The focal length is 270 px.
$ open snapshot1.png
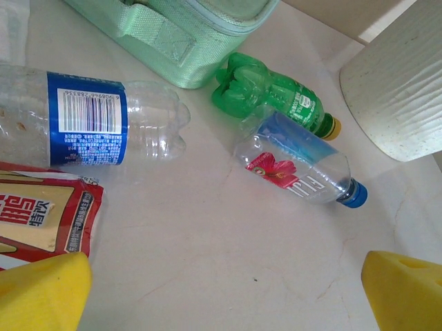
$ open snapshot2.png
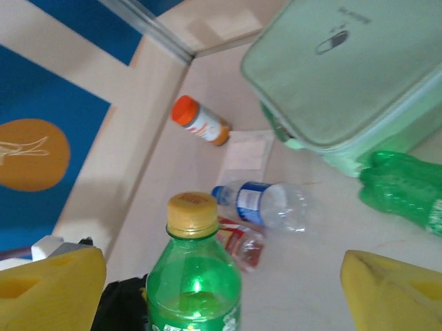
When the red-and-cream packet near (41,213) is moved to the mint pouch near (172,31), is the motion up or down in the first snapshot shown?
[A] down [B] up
B
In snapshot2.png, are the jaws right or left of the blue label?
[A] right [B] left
B
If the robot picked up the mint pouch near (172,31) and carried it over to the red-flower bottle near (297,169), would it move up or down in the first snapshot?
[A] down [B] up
A
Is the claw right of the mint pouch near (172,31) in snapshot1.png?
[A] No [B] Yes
B
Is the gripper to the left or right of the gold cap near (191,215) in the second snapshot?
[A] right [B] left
A
